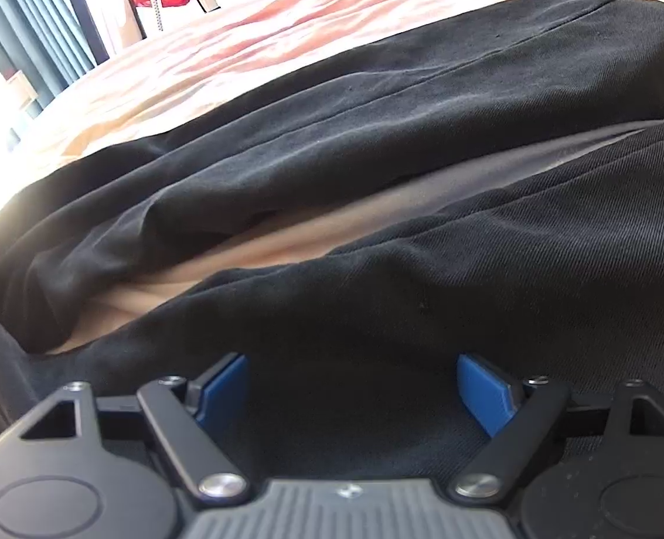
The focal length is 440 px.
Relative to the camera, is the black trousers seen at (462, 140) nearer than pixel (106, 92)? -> yes
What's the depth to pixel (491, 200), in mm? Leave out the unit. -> 182
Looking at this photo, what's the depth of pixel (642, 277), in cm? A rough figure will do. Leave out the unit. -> 14
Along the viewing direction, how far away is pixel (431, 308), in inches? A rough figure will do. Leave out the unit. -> 6
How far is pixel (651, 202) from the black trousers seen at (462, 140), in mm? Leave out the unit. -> 99
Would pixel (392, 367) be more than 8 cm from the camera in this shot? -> yes
